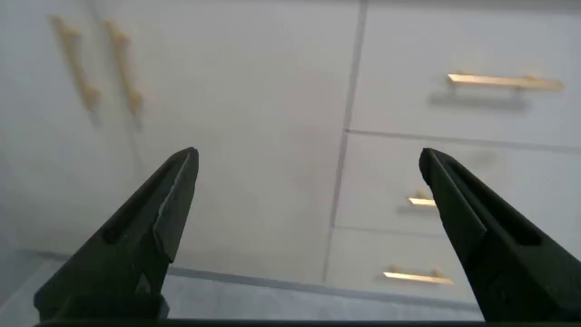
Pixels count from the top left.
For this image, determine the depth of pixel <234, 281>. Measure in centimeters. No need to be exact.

86 cm.

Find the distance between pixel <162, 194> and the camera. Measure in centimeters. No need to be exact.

10 cm.

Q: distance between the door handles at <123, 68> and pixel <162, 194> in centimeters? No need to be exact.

51 cm.

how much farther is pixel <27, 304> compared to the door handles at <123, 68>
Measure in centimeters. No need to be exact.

27 cm.

